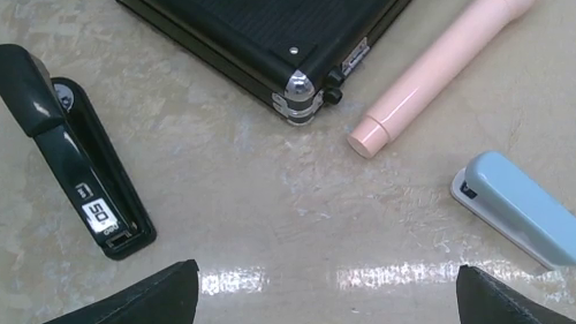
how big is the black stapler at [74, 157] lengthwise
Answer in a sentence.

I'd guess 0.156 meters.

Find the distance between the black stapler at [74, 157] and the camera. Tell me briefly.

0.290 meters or so.

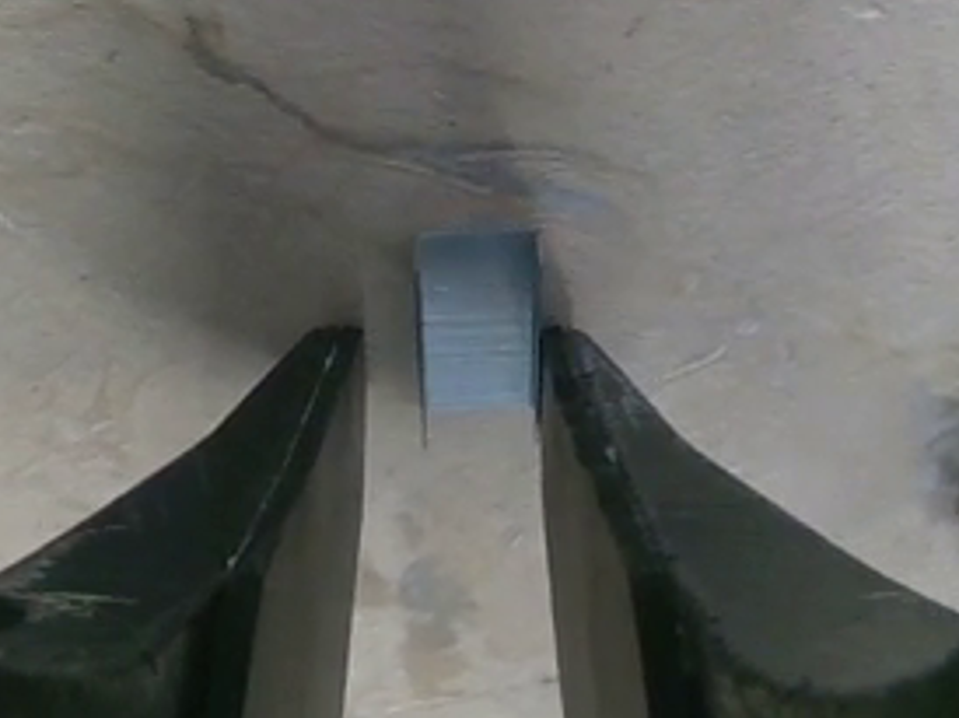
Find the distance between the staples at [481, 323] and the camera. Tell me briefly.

0.147 meters or so.

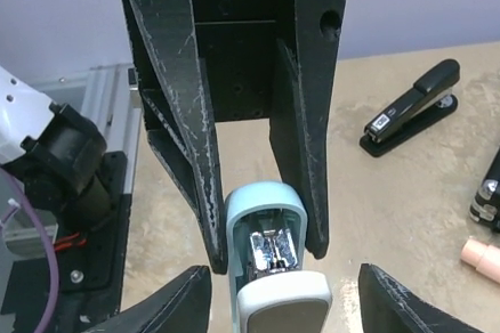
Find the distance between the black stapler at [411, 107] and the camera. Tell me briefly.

0.551 meters or so.

